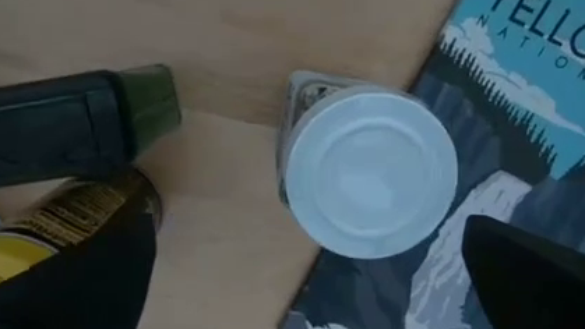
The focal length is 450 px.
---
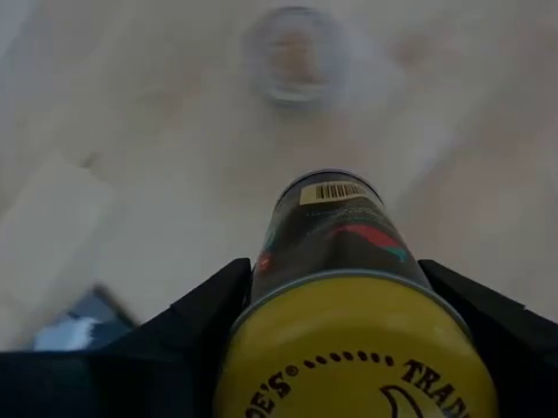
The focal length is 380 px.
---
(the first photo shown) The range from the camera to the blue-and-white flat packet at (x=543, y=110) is 0.228 meters.
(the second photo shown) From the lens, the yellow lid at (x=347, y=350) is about 0.058 meters away.
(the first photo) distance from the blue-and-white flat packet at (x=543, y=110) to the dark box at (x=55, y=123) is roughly 0.217 meters
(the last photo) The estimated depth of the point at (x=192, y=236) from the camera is 0.225 meters.
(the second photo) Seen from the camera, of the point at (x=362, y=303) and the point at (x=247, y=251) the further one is the point at (x=247, y=251).
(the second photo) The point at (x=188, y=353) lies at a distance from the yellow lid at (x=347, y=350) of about 0.025 meters.
